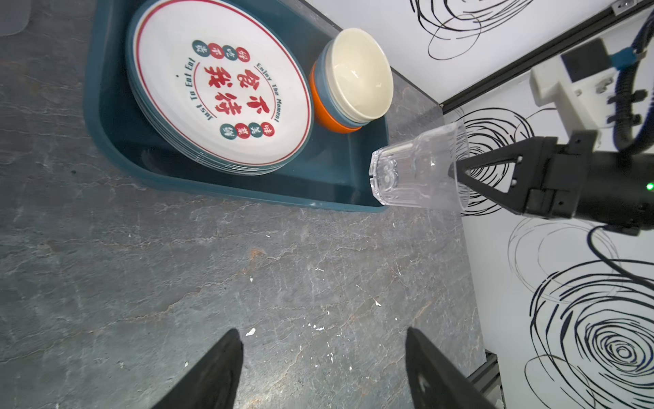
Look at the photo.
depth from camera for the spot at 490,378
A: 81.9 cm
B: 41.6 cm
C: 58.4 cm
-> C
distance from camera to the spot at 326,191?
A: 78.8 cm
B: 17.2 cm
C: 36.9 cm
-> C
Order the spot at 296,24 and the spot at 442,51 by distance to the camera: which is closest?
A: the spot at 442,51
B: the spot at 296,24
-> B
Quick one: depth of the spot at 447,338?
A: 26.0 cm
B: 50.6 cm
-> B
From the spot at 217,375, how far is the spot at 490,378?
A: 77.3 cm
B: 135.5 cm
-> A
How far back from the lens is the spot at 532,50?
A: 38.8 cm
B: 97.2 cm
C: 61.4 cm
D: 153.7 cm
-> C
Where along the depth axis is the spot at 217,375, counting from the camera?
A: 4.7 cm
B: 7.2 cm
-> B
